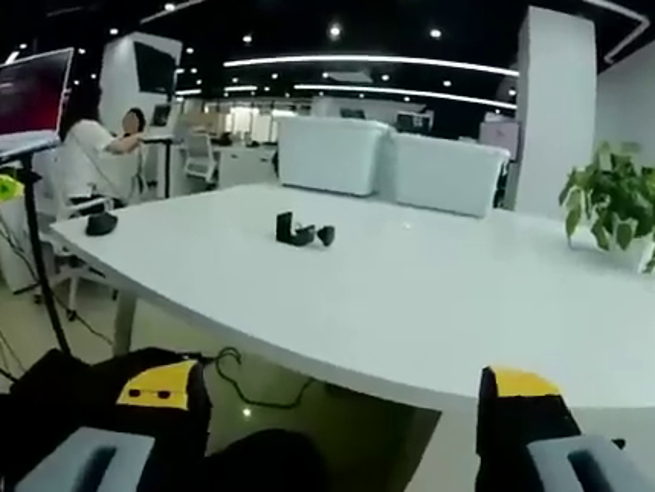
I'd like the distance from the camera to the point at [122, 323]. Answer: approximately 0.79 metres
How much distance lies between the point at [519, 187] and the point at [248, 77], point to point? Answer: approximately 4.44 metres
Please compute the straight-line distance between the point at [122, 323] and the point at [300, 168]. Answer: approximately 0.84 metres
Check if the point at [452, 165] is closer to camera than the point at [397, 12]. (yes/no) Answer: yes
